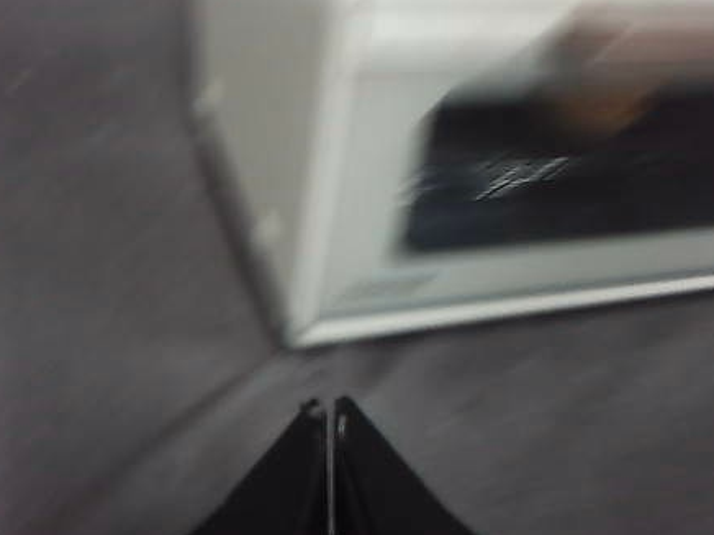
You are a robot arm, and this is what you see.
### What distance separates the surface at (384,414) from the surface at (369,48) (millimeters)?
About 178 millimeters

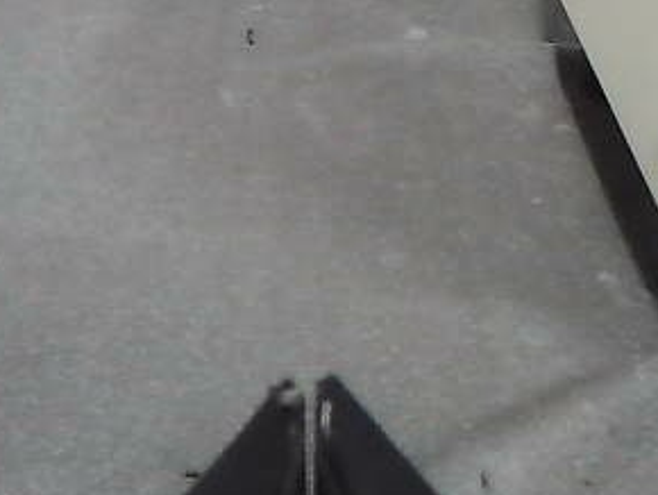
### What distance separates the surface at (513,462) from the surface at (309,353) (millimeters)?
About 64 millimeters

